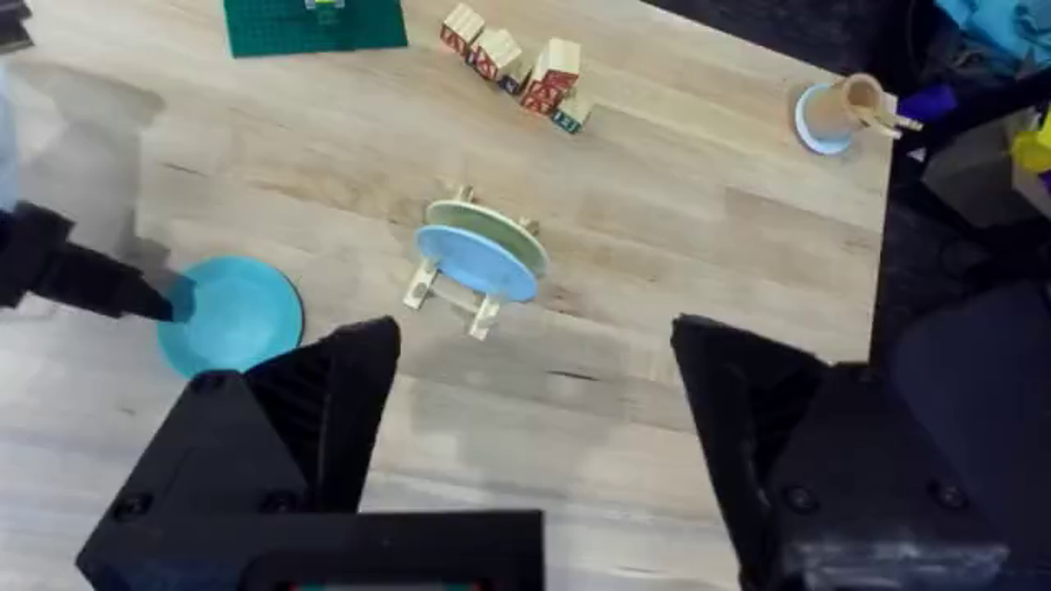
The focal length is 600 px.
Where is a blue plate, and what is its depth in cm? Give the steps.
Pixel: (477, 261)
Edges: (418, 233), (535, 292)
Span in pixels = √((535 - 418)² + (292 - 233)²) = 131 px
Real span ≈ 11.1 cm
Depth = focal length · real span / span in pixels = 600 · 11.1 / 131 = 50.8 cm
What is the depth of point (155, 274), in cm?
51.7
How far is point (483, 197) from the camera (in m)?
0.594
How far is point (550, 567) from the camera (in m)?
0.563
